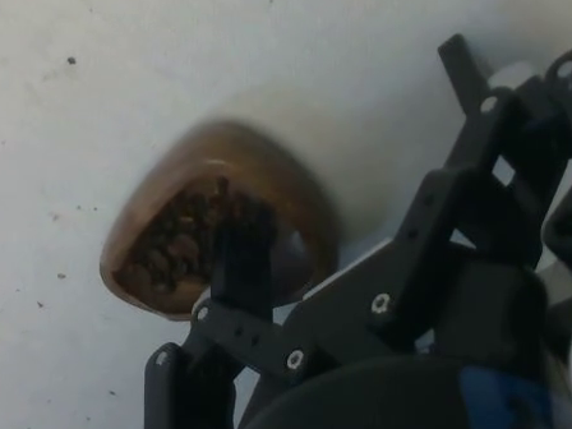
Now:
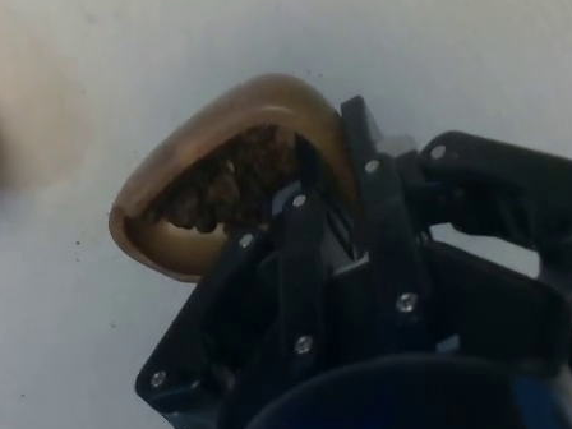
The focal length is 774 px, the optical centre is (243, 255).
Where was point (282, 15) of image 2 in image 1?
[14, 152]
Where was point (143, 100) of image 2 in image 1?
out of view
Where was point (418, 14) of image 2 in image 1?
[180, 119]
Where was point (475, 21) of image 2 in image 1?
[258, 113]
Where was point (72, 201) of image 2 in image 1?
out of view
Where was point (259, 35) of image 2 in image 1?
out of view
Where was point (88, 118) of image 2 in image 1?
out of view
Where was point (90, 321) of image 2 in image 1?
out of view
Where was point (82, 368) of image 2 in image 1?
out of view
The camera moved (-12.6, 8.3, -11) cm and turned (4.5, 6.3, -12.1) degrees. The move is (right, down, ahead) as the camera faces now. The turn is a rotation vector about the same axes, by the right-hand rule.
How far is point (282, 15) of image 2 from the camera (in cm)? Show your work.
In image 1: (14, 152)
Lens distortion: small
Without the rotation = (14, 152) rotated by (-4.5, -6.3, 12.1) degrees = (-57, 154)
Shift in x = -57 − 282 = -339 px
Pixels from centre = -57 − 243 = -300 px
Depth = (focal length × move right − pixels from centre × move ahead) / shift = (774 × (-12.6) − (-300) × (-11)) / (-339) = (-9752.4 − 3300) / (-339) = -13052.4 / (-339) = 38.5 cm
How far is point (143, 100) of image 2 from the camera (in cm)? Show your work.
In image 1: out of view, so can't triangulate
Estimated depth ≈ 42.7 cm
